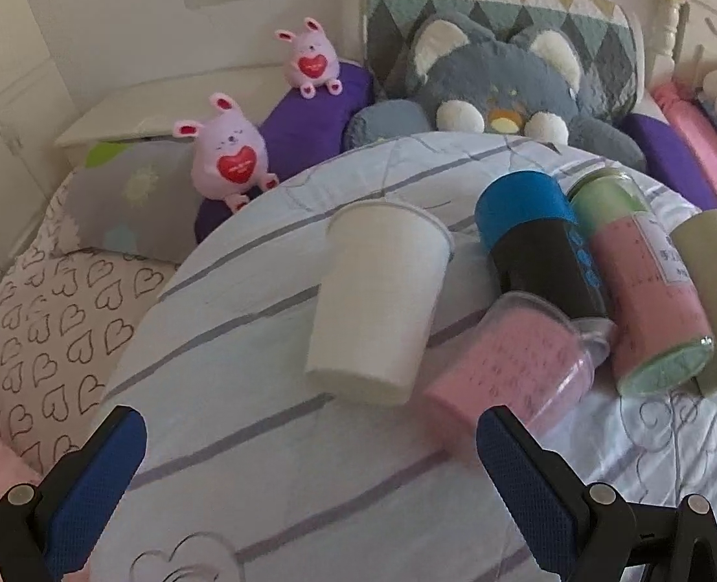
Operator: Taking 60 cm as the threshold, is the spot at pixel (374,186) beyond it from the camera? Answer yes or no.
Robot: no
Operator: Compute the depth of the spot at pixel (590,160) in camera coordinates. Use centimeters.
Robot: Looks like 33.1 cm.
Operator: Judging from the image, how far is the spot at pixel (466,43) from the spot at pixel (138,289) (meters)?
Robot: I'd say 0.918 m.
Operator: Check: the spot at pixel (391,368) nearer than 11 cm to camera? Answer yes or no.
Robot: no
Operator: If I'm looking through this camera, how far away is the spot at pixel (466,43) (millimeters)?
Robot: Its depth is about 688 mm.
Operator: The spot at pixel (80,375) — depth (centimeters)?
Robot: 70.5 cm or so.
